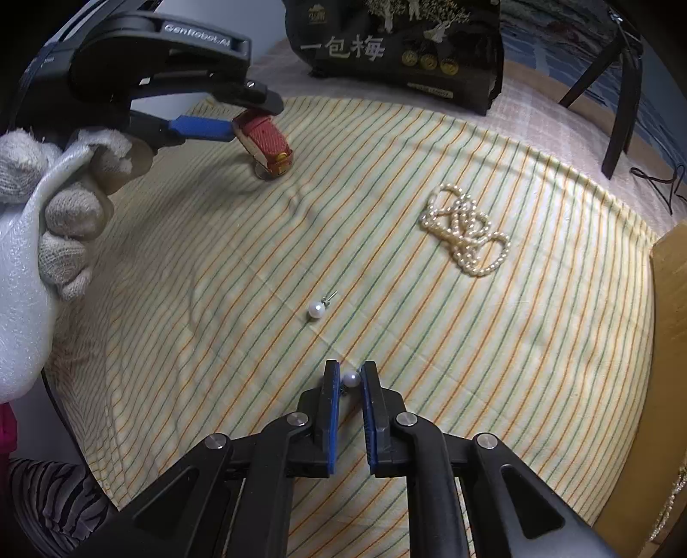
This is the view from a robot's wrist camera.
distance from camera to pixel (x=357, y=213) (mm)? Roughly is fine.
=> 158
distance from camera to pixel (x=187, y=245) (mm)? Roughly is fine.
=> 177
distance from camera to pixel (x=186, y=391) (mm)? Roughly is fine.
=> 143
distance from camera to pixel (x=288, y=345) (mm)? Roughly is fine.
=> 139
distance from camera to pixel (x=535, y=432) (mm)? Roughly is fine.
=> 98
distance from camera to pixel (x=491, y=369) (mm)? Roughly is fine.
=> 114
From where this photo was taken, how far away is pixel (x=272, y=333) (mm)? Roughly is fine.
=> 143
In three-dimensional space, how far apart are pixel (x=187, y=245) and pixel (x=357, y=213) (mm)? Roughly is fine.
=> 132
